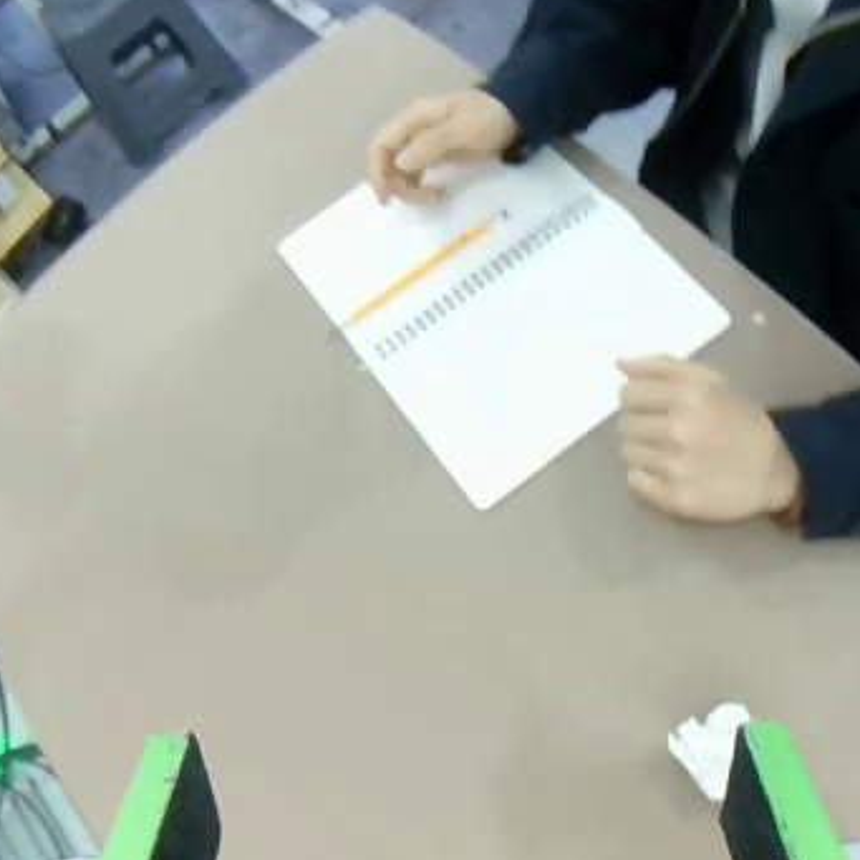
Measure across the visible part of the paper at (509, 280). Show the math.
True size ~ 20.8 cm
Edge pixels: (379, 380), (611, 202)
Size in the image = sqrt((611 - 379)**2 + (380 - 202)**2) = 292 px
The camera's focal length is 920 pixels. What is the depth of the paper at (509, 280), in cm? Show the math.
Depth = focal length * true size / size in the image = 920 * 20.8 / 292 = 65.5 cm
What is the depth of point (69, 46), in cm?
151.6
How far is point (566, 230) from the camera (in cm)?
62.4
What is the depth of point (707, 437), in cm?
49.8
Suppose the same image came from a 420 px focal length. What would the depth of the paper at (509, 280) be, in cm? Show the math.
Depth = focal length * true size / size in the image = 420 * 20.8 / 292 = 29.9 cm
